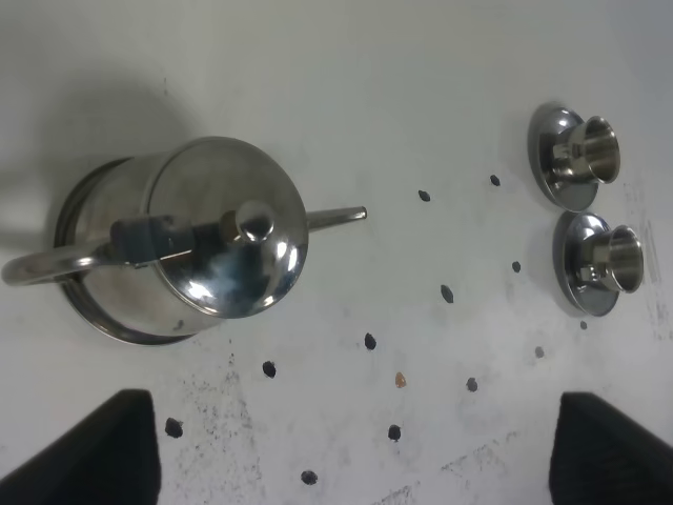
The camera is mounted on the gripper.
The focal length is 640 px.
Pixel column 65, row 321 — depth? 28.9 cm
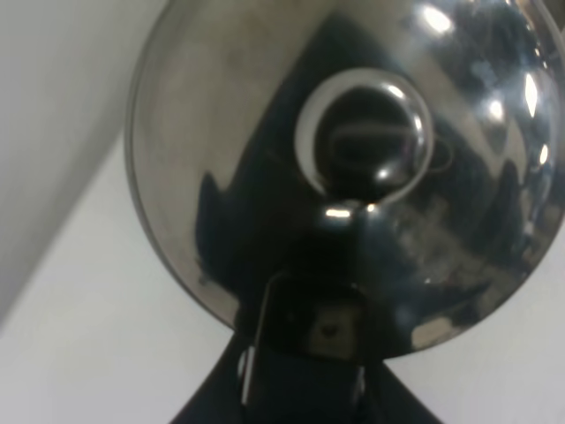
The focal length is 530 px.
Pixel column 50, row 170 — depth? 29.9 cm
